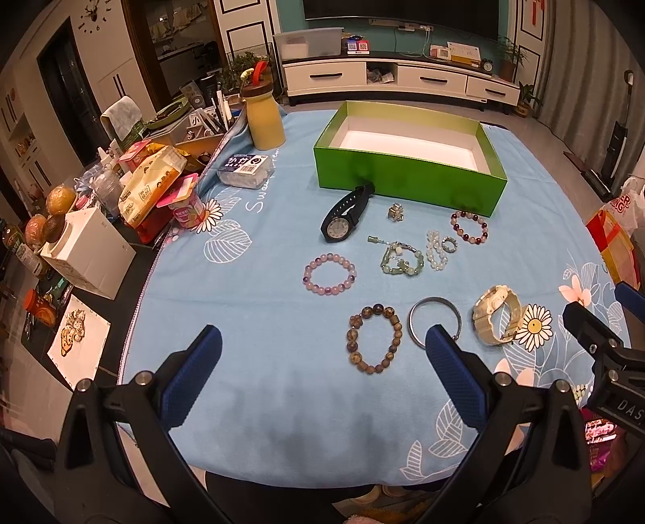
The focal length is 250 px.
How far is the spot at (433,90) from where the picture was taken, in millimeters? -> 1493 millimeters
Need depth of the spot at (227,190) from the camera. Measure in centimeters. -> 39.8 centimeters
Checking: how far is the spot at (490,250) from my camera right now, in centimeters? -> 27.9 centimeters
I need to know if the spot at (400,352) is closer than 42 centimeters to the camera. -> Yes
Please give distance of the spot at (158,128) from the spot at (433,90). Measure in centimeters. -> 193.7 centimeters
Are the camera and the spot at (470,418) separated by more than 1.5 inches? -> Yes
